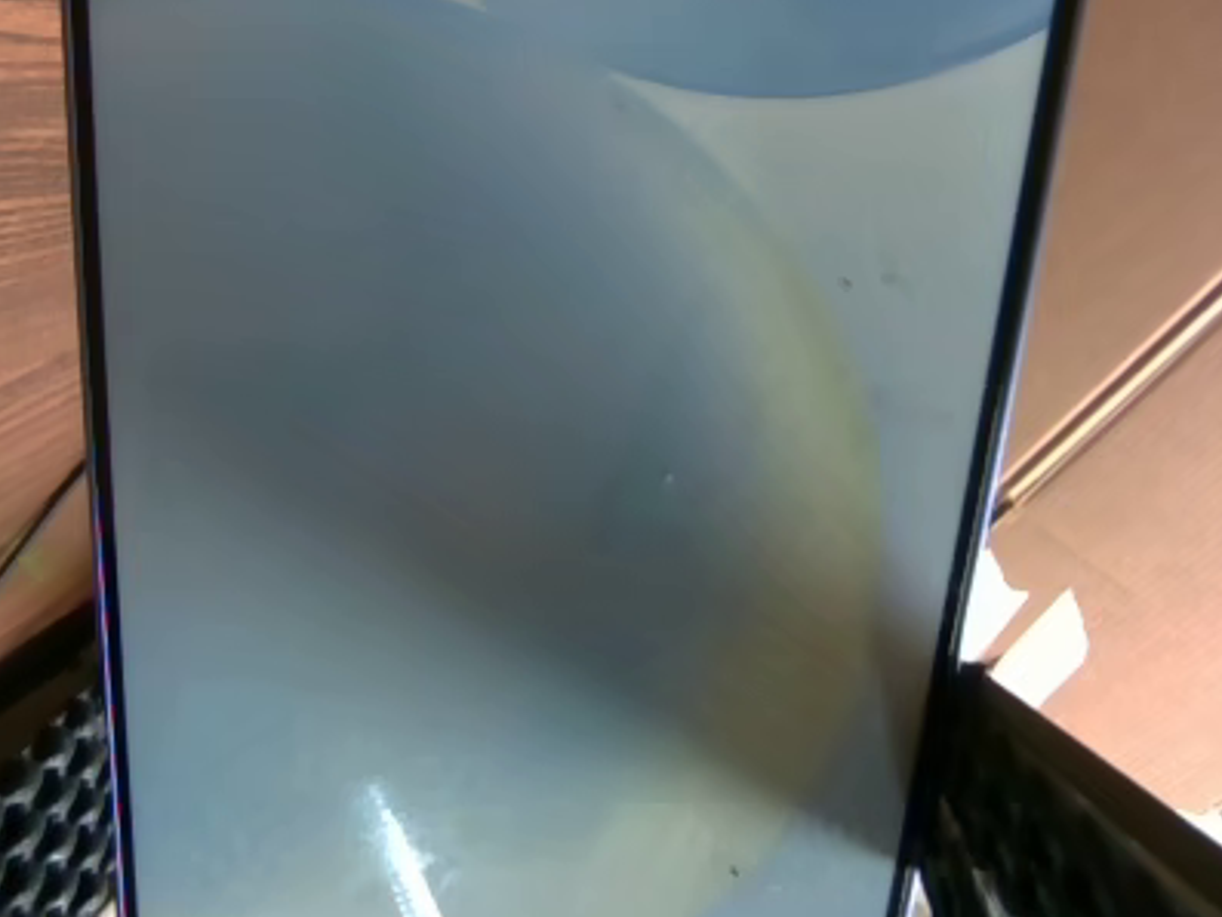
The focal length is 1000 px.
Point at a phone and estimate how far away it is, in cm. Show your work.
Location: (564, 96)
Edge pixels: (87, 372), (1011, 372)
Span in pixels = 1011 − 87 = 924 px
Actual span ≈ 7.3 cm
Depth = focal length × actual span ÷ span in pixels = 1000 × 7.3 ÷ 924 = 7.9 cm
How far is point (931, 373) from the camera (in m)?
0.08
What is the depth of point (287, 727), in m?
0.09
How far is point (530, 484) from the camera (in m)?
0.08
